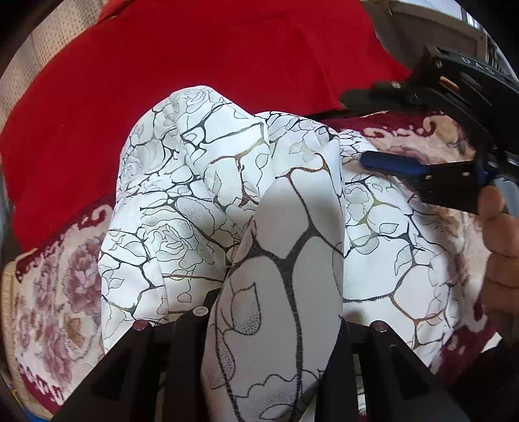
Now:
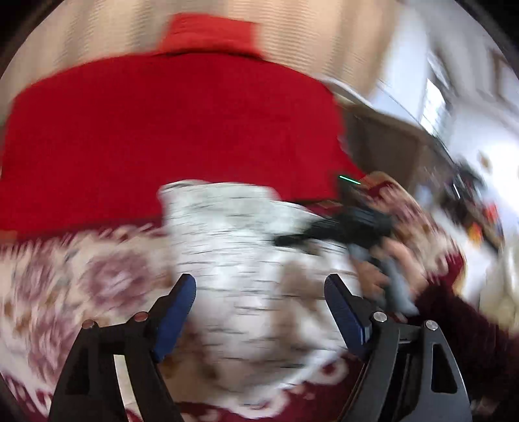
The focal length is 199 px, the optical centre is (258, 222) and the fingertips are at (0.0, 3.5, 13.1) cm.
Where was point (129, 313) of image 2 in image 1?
[94, 310]
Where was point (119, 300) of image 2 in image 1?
[89, 296]
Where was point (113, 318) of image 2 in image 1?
[84, 318]
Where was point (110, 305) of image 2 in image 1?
[82, 304]
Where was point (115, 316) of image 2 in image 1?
[86, 316]
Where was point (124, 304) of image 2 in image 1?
[92, 301]
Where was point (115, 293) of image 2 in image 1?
[87, 288]
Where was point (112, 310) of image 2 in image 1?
[83, 309]
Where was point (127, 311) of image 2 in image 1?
[94, 308]
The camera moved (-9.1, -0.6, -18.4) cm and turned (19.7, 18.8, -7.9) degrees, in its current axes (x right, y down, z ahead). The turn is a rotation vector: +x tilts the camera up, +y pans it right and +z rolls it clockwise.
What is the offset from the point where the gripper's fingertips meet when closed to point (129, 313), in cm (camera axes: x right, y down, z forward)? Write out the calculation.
Same point in image 1: (94, 310)
Lens distortion: too large to triangulate
Estimated depth: about 22.5 cm
Right of the camera: about -18.9 cm
Down from the camera: about 13.2 cm
From the fingertips = (right, down, depth) - fingertips = (-18.9, 13.2, 22.5) - (0.0, 3.5, 13.1) = (-18.9, 9.7, 9.4) cm
Between the fingers? no
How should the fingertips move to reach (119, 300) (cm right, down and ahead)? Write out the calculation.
Same point in image 1: (89, 296)
Lens distortion: too large to triangulate
Estimated depth: about 23.6 cm
Right of the camera: about -21.5 cm
Down from the camera: about 12.0 cm
From the fingertips = (right, down, depth) - fingertips = (-21.5, 12.0, 23.6) - (0.0, 3.5, 13.1) = (-21.5, 8.5, 10.5) cm
Between the fingers? no
